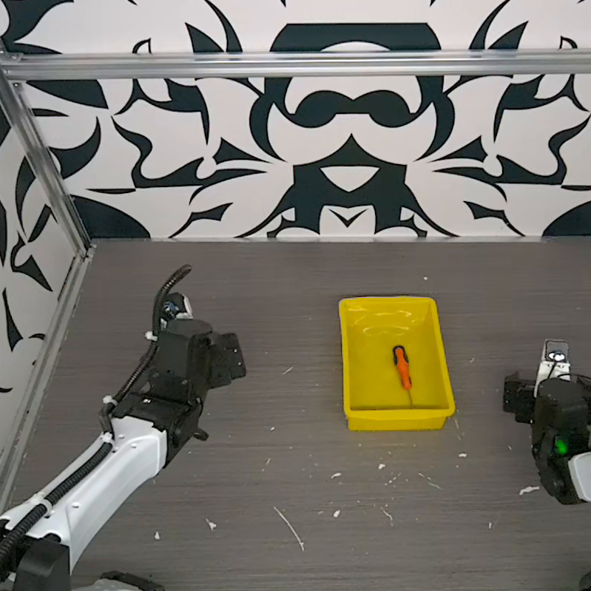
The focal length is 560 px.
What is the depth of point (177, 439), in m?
0.62
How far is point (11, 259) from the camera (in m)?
1.02
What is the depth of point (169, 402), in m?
0.64
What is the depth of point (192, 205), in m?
1.21
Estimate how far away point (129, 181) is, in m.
1.16
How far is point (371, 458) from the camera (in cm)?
92.1
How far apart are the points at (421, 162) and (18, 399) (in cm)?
90.0
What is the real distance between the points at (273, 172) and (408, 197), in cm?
29.2
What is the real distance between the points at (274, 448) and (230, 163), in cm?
56.4
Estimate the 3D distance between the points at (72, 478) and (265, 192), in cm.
79.7
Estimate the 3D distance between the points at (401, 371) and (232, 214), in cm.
51.7
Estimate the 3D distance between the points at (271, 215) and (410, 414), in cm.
56.4
